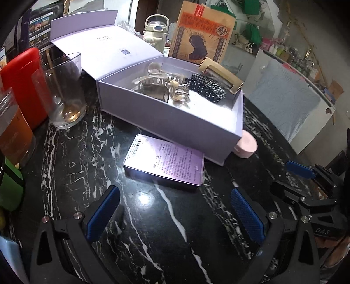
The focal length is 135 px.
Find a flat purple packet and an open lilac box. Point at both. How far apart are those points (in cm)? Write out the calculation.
Flat purple packet: at (166, 162), depth ≈ 15.2 cm
Open lilac box: at (179, 122), depth ≈ 16.1 cm
Gap in the image plane ≈ 4.9 cm
Depth gap = 16.1 - 15.2 = 0.9 cm
Distance = √(gap in the image plane² + depth gap²) = √(4.9² + 0.9²) = 5.0 cm
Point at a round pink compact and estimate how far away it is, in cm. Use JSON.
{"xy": [246, 145], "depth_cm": 18.8}
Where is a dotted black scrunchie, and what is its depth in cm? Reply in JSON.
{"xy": [208, 87], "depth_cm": 27.6}
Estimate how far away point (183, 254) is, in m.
0.104
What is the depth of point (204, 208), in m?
0.140
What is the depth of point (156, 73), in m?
0.254
